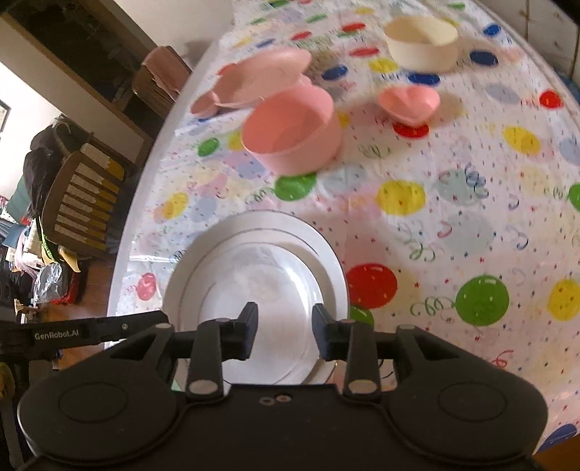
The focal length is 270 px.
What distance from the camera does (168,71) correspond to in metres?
0.956

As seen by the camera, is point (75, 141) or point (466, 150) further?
point (75, 141)

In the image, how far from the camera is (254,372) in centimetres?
22.4

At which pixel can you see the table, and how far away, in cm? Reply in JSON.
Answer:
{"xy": [375, 235], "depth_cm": 24.1}

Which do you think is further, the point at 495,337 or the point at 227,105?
the point at 227,105

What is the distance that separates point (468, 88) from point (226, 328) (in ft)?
1.260

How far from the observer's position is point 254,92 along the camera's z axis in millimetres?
413

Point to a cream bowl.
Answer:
[420,41]

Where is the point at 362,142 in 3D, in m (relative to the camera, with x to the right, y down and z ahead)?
(0.088, -0.119, 0.282)

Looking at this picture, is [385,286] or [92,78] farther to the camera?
[92,78]

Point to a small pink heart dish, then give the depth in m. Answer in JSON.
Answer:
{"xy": [407, 103], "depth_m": 0.272}

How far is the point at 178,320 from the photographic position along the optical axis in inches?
10.64

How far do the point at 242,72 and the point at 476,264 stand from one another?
49.4 centimetres

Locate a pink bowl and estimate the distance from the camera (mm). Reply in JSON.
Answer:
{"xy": [290, 130], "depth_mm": 324}

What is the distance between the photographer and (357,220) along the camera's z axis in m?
0.253

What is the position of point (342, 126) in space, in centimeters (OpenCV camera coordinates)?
(7.0, -14.6, 30.2)

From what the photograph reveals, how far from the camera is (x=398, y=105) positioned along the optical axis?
0.901ft

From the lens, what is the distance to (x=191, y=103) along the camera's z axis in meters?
0.504

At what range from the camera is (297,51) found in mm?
372

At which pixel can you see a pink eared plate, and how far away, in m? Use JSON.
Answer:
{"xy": [261, 78], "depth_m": 0.422}

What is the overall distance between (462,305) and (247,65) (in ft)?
1.695

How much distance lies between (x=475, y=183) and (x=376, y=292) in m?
0.151
